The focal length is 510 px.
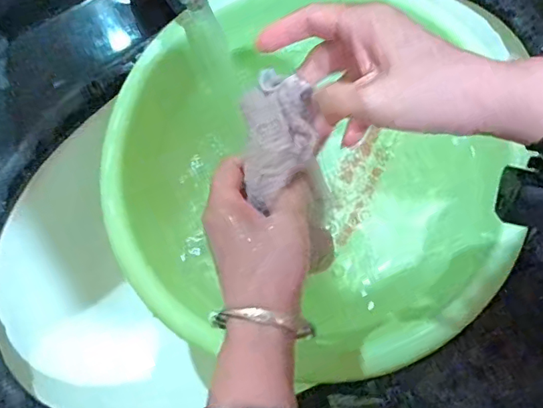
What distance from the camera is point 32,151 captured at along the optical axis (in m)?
0.42

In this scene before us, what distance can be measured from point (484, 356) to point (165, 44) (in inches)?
13.97

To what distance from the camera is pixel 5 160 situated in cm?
42.1

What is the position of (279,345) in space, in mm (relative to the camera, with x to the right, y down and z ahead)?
(4, 75, 269)

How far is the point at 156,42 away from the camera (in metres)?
0.43

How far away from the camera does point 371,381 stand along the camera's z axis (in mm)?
362

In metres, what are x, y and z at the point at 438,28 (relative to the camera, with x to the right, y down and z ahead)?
(0.148, -0.155, 0.440)

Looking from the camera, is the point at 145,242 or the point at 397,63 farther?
the point at 145,242

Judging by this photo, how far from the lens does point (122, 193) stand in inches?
15.99

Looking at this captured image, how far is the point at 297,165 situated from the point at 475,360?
0.659 feet

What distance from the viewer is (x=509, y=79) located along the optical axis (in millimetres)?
242

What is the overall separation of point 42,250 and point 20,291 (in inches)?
1.71

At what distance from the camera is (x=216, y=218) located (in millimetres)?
304

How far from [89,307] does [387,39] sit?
38.6 cm

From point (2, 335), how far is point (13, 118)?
0.592 ft

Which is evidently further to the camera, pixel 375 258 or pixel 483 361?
pixel 375 258

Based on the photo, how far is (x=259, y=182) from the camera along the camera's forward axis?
1.034 ft

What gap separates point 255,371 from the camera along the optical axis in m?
0.26

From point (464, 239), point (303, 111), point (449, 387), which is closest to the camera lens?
point (303, 111)

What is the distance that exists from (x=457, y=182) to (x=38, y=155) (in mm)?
371

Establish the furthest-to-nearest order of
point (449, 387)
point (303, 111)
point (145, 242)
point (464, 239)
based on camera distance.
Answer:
point (464, 239)
point (145, 242)
point (449, 387)
point (303, 111)

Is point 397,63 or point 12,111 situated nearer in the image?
point 397,63

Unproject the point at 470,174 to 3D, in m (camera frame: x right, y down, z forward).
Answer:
(0.184, -0.027, 0.461)
